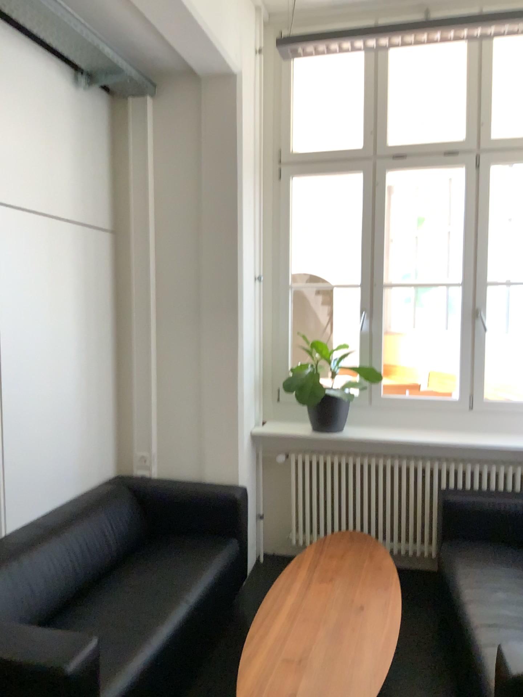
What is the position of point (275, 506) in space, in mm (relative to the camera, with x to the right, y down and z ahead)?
(98, 1101, 3875)

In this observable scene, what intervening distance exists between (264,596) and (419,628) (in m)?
0.88

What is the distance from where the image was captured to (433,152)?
3637 millimetres

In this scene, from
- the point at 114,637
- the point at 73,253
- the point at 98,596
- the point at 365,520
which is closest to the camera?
the point at 114,637

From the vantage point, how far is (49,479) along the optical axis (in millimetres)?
2971

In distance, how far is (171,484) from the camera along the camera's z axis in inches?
132

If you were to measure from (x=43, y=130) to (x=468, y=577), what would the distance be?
2911mm

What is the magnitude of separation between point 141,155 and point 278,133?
955 mm

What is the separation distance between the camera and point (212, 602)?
288 cm

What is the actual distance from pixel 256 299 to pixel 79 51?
179 centimetres

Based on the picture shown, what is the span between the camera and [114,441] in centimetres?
359

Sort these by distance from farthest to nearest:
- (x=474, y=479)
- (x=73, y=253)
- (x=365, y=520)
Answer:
(x=365, y=520)
(x=474, y=479)
(x=73, y=253)

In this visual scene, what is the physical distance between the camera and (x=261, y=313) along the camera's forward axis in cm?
397

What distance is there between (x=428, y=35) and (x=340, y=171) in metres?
1.48

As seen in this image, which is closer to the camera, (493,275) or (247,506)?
(493,275)

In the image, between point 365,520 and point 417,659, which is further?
point 365,520

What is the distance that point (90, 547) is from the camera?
2678mm

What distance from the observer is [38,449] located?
2873mm

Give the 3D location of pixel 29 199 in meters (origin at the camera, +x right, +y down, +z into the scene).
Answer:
(-1.10, -0.68, 2.78)

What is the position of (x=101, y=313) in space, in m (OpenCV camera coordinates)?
(-0.96, -0.17, 3.49)

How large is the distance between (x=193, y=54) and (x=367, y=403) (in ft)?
7.58

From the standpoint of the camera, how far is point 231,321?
11.3 feet

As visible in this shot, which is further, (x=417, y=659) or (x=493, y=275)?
(x=493, y=275)
